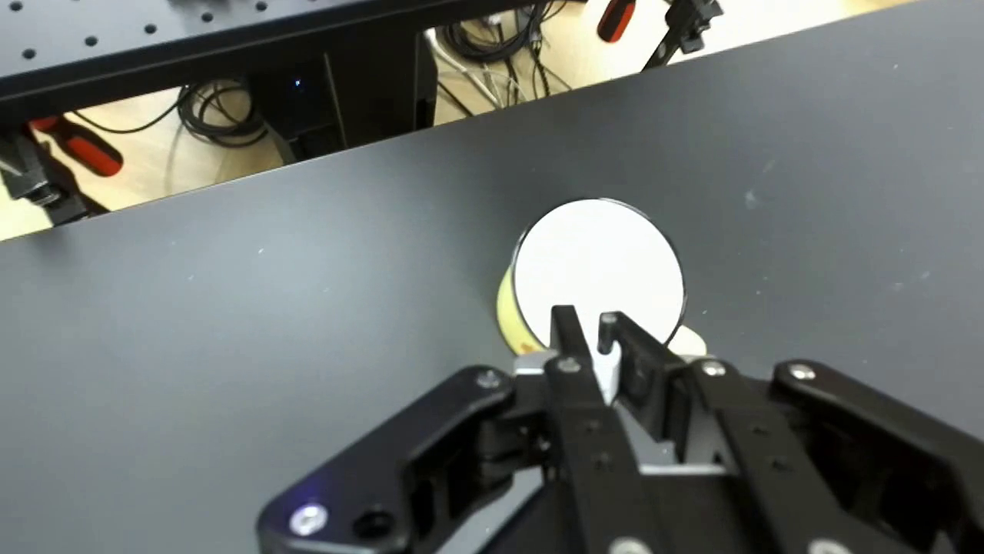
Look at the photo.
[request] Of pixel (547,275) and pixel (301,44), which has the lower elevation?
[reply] Pixel (301,44).
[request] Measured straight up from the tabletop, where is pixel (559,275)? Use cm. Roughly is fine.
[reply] 10 centimetres.
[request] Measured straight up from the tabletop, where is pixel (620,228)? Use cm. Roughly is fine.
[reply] 9 centimetres.
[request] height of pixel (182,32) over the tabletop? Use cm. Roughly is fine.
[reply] 7 centimetres.
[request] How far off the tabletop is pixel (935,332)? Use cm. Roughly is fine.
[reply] 0 centimetres.
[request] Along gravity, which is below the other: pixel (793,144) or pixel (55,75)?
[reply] Pixel (793,144).
